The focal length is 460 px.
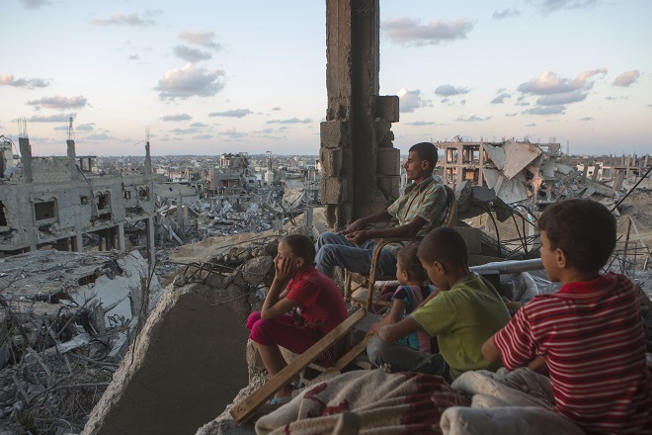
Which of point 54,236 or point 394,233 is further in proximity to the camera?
point 54,236

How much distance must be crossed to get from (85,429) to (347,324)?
12.1ft

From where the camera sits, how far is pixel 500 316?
2.47 meters

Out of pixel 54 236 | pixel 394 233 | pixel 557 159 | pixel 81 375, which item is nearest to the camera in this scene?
pixel 394 233

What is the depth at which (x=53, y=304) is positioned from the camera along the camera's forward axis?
40.6ft

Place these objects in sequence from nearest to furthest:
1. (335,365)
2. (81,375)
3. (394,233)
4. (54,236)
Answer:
(335,365)
(394,233)
(81,375)
(54,236)

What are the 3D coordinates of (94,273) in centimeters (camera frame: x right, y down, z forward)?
(-829, 200, 1653)

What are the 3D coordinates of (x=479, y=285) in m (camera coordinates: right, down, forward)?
(0.89, 0.39, 2.61)

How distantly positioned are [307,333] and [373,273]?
883 millimetres

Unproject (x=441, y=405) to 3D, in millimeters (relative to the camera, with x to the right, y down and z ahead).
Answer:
(520, 850, 2050)

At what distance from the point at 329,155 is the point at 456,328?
14.5 ft

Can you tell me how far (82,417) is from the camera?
621 centimetres

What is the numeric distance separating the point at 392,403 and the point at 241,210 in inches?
1750

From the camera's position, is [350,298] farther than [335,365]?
Yes

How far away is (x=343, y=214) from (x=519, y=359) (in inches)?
197

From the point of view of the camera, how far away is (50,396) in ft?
19.9

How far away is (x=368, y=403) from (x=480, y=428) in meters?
0.70

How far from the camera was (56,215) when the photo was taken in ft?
83.5

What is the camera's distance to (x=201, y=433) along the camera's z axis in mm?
2799

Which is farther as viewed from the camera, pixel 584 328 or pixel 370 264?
pixel 370 264

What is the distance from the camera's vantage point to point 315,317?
3.38 metres

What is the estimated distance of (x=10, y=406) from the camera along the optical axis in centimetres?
595

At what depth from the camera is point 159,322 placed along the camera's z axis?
16.7 feet
